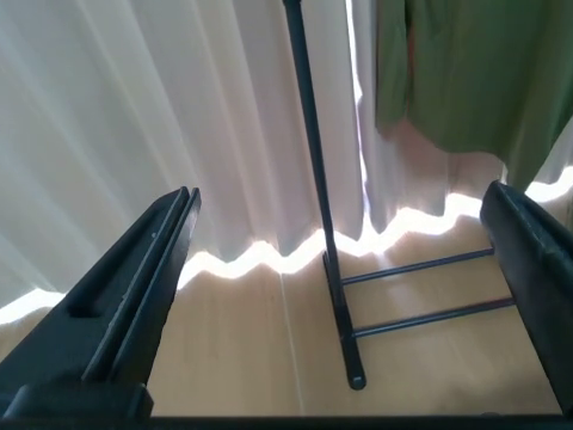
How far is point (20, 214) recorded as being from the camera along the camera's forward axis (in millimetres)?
948

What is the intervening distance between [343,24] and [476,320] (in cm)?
70.9

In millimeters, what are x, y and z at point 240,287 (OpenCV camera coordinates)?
(-126, 199, 1079)

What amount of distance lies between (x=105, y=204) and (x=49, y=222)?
15.4 centimetres

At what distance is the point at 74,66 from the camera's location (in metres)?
0.733

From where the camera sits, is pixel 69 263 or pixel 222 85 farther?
pixel 69 263

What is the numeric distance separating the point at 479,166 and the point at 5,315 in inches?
56.35

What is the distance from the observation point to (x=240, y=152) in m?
0.892

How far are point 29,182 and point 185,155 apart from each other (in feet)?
1.150

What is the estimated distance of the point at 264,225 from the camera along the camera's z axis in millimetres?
1056

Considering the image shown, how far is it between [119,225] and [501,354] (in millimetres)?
951

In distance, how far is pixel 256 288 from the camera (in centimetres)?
106.5

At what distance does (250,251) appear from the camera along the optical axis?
1124mm

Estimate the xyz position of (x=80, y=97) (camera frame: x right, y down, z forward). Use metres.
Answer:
(-0.399, -0.229, 0.773)

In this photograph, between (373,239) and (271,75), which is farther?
(373,239)

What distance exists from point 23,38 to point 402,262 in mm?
944

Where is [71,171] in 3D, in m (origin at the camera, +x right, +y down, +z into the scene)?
(-0.474, -0.096, 0.879)

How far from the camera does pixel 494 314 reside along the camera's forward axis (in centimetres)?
87.5

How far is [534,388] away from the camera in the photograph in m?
0.752

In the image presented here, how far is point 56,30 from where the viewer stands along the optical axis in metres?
0.689

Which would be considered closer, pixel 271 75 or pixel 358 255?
pixel 271 75
